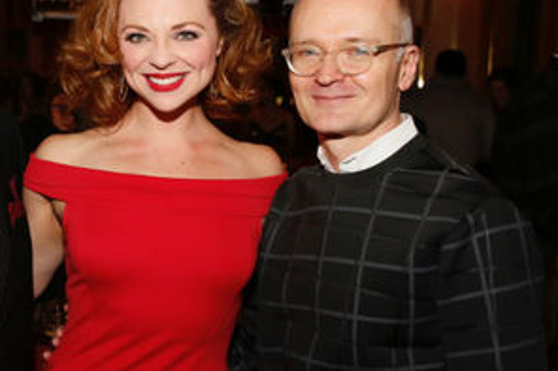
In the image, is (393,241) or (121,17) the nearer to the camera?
(393,241)

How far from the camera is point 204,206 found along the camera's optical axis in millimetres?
1938

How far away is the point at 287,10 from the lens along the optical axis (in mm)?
4252

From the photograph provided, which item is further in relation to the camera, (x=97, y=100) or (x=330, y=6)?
(x=97, y=100)

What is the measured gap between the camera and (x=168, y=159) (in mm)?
2025

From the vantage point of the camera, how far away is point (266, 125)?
6049mm

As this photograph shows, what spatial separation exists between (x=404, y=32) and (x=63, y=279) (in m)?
1.21

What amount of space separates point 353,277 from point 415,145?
256 mm

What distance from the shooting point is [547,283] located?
271 centimetres

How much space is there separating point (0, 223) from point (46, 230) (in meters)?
0.28

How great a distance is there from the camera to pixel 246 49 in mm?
2181

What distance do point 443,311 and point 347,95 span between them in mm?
395

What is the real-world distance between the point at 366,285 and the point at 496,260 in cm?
21

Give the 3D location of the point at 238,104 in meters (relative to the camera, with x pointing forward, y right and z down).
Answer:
(2.22, -0.10, -0.19)

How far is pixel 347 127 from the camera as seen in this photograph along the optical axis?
1623mm

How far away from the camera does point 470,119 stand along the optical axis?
595cm

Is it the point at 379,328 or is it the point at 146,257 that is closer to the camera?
the point at 379,328

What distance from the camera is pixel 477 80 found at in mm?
10535

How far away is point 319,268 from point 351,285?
0.07 meters

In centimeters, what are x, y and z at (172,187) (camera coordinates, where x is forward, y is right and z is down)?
(195, -22, 0)

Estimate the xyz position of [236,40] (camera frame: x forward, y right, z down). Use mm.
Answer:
(2151, -98, -335)
